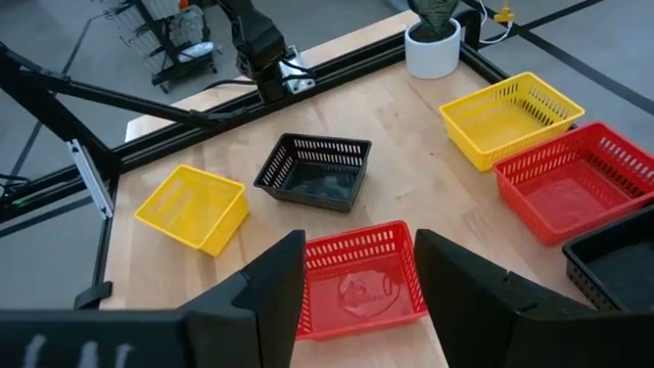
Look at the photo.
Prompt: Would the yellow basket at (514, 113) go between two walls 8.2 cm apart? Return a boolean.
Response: False

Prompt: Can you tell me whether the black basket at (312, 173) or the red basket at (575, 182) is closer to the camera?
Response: red basket

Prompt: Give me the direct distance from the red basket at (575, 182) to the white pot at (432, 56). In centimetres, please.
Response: 30.8

